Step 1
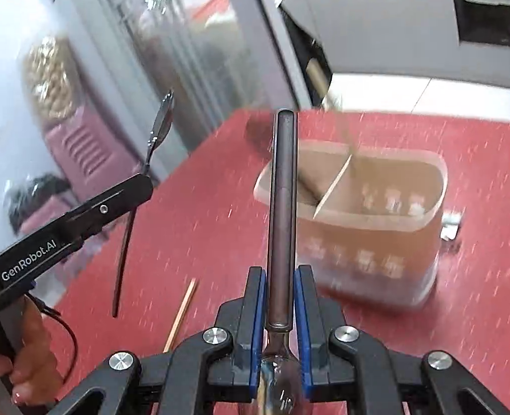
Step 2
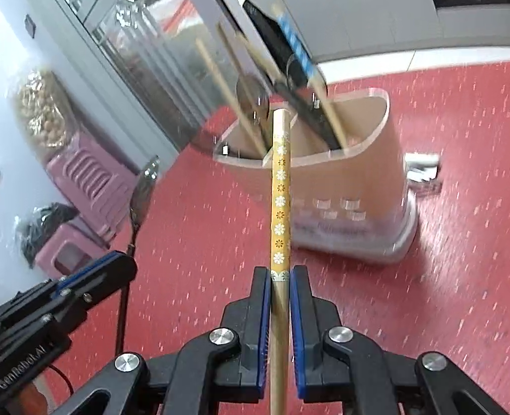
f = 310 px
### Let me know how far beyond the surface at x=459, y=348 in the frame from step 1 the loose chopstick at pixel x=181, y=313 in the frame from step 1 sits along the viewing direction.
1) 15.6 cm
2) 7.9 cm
1

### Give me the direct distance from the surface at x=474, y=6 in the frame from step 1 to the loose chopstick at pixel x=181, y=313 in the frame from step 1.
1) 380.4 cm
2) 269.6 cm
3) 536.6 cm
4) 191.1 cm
4

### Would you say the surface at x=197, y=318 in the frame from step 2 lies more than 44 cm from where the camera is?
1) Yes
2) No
2

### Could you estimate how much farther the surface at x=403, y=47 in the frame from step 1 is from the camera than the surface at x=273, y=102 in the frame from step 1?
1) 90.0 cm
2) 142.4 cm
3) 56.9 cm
1

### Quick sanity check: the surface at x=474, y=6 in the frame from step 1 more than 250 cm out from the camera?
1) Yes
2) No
2

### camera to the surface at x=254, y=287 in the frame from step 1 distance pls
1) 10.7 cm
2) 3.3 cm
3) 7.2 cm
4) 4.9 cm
1

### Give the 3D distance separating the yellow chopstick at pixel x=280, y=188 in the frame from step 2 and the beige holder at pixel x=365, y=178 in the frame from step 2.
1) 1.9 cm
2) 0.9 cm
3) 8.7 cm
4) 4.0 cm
3

